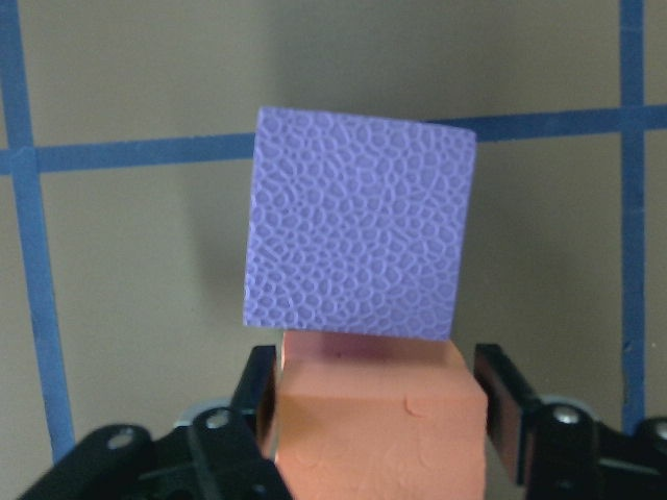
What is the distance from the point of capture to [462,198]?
133 mm

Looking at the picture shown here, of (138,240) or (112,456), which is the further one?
(138,240)

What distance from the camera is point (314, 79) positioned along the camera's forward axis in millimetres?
187

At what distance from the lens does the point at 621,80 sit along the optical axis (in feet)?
0.63

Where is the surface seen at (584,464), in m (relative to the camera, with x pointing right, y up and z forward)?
(0.043, -0.038, 0.086)

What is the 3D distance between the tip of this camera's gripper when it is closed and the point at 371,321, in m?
0.03

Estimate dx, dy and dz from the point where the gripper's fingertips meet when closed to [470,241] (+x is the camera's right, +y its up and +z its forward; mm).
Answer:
(41, 42, 38)

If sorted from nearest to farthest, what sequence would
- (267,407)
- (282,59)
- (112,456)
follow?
(112,456)
(267,407)
(282,59)

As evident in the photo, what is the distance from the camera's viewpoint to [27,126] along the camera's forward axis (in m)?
0.18

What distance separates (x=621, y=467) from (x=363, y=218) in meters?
0.08

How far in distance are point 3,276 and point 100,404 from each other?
63 millimetres

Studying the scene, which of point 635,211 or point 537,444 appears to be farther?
point 635,211

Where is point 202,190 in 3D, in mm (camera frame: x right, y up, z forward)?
(-54, 23, 190)

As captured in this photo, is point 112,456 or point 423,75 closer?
point 112,456

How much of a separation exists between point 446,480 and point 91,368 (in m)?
0.14

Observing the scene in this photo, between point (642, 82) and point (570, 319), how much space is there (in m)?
0.10

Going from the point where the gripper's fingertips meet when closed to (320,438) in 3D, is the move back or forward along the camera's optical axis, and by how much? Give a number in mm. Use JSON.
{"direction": "back", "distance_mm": 27}

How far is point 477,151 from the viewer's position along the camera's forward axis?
19.6 cm

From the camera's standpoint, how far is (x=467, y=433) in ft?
0.43

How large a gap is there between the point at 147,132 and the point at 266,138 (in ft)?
0.26

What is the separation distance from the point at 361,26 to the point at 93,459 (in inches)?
6.52

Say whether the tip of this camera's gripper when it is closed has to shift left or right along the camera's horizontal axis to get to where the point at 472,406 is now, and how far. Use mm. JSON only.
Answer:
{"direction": "right", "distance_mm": 24}

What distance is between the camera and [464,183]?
0.13 metres

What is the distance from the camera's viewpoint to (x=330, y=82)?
0.19 metres

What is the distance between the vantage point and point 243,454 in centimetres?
9.0

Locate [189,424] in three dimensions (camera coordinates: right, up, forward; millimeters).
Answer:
(-32, -37, 103)

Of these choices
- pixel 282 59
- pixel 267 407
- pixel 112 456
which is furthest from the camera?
pixel 282 59
